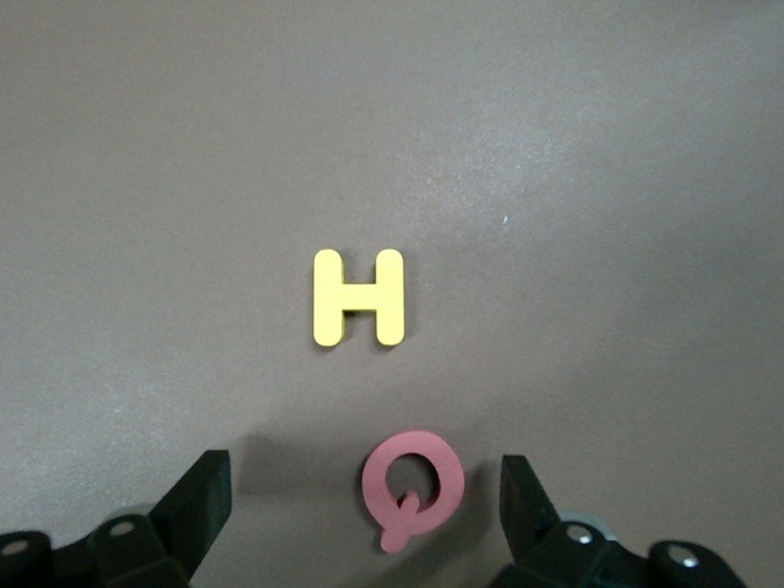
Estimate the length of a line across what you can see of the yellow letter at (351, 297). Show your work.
Physical size ≈ 2.9 cm
Edges: (314, 297), (403, 297)
Size in pixels = 403 − 314 = 89 px
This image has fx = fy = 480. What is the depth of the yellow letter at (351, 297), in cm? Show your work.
Depth = focal length × physical size ÷ size in pixels = 480 × 2.9 ÷ 89 = 15.6 cm
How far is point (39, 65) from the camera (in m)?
0.17
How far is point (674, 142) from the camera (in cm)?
17.5
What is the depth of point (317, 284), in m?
0.15
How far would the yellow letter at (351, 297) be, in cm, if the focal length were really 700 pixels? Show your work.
Depth = focal length × physical size ÷ size in pixels = 700 × 2.9 ÷ 89 = 22.8 cm
